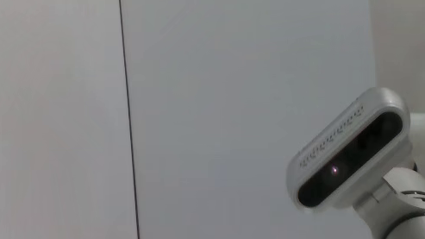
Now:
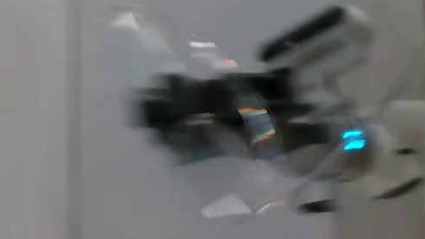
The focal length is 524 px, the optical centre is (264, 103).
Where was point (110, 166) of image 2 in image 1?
[183, 222]
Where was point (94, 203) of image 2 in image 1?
out of view
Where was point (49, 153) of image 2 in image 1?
[126, 212]
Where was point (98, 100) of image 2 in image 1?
[169, 159]
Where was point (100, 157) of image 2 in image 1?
[173, 214]
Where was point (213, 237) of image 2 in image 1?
out of view
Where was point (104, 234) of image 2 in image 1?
out of view
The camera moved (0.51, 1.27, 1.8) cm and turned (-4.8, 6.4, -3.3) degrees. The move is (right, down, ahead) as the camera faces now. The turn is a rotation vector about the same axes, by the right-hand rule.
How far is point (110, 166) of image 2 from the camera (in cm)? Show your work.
In image 1: (183, 222)
Lens distortion: small
Corrected for the turn = (183, 222) rotated by (4.8, -6.4, 3.3) degrees = (118, 172)
Disparity in x = 118 - 110 = 8 px, too small to triangulate
Depth ~ 78.9 cm
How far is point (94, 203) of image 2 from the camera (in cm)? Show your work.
In image 1: out of view, so can't triangulate
Depth ~ 79.0 cm
